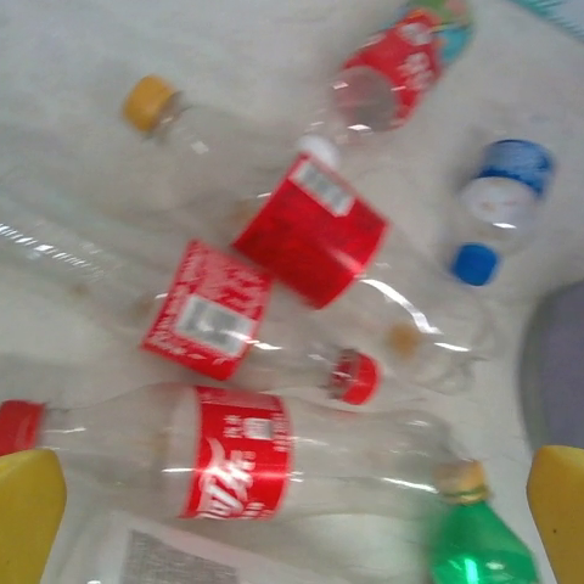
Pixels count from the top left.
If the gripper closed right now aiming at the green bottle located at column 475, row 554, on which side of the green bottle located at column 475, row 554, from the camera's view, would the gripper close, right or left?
left
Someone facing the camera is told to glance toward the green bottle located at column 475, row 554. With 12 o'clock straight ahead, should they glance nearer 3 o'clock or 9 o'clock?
9 o'clock
